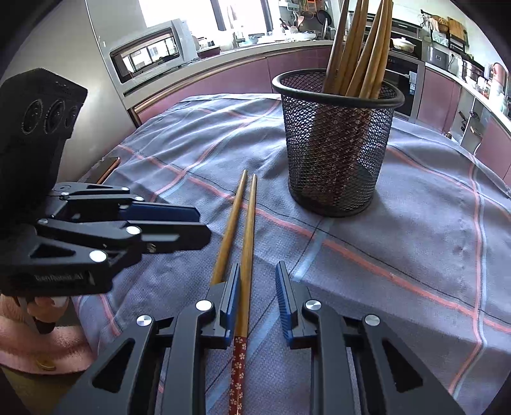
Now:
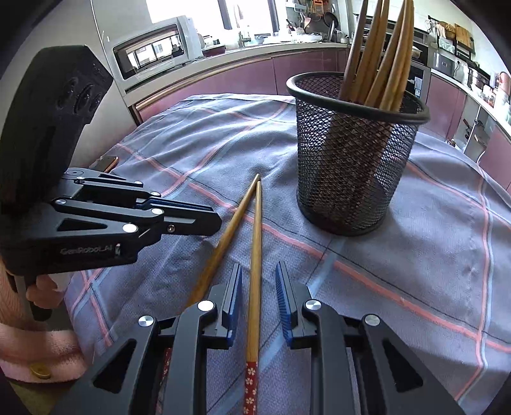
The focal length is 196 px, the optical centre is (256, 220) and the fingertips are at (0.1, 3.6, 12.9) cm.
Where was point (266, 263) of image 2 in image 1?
[260, 244]
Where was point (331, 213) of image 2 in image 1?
[318, 196]
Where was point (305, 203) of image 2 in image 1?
[295, 188]
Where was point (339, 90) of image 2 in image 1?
[322, 85]
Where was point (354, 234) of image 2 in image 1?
[342, 215]
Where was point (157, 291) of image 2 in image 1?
[161, 275]
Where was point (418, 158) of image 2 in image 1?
[406, 146]
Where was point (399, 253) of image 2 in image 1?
[387, 232]
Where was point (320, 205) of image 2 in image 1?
[308, 189]
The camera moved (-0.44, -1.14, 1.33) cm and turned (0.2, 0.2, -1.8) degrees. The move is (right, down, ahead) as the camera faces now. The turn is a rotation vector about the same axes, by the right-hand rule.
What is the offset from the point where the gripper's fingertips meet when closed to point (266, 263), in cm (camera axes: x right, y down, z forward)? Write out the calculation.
In image 1: (260, 244)
Lens distortion: small
Without the rotation = (260, 244) rotated by (-0.2, -0.2, 1.8) degrees = (259, 245)
Disparity in y = 245 − 263 = -18 px
Pixels from centre = 245 − 220 = 25 px
Depth = (focal length × move down − pixels from centre × move ahead) ÷ disparity = (196 × (-1.14) − 25 × 1.33) ÷ (-18) = (-223.44 − 33.25) ÷ (-18) = -256.69 ÷ (-18) = 14.3 cm
Right of the camera = (x − centre x) × depth ÷ focal length = (266 − 256) × 14.3 ÷ 196 = 0.7 cm
Down from the camera = (y − centre y) × depth ÷ focal length = (263 − 220) × 14.3 ÷ 196 = 3.1 cm
Offset = (right, down, depth) − fingertips = (0.7, 3.1, 14.3) − (0.1, 3.6, 12.9) = (0.6, -0.5, 1.4) cm
Is that point where the fingertips would close? maybe
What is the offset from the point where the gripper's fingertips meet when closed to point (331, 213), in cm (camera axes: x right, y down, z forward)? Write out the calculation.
In image 1: (318, 196)
Lens distortion: small
Without the rotation = (318, 196) rotated by (-0.2, -0.2, 1.8) degrees = (318, 199)
Disparity in y = 199 − 213 = -14 px
Pixels from centre = 199 − 220 = -21 px
Depth = (focal length × move down − pixels from centre × move ahead) ÷ disparity = (196 × (-1.14) − (-21) × 1.33) ÷ (-14) = (-223.44 − (-27.93)) ÷ (-14) = -195.51 ÷ (-14) = 14.0 cm
Right of the camera ≈ 5.5 cm
Down from the camera ≈ -0.5 cm
Offset = (right, down, depth) − fingertips = (5.5, -0.5, 14.0) − (0.1, 3.6, 12.9) = (5.4, -4.1, 1.1) cm
Is that point where the fingertips would close? no
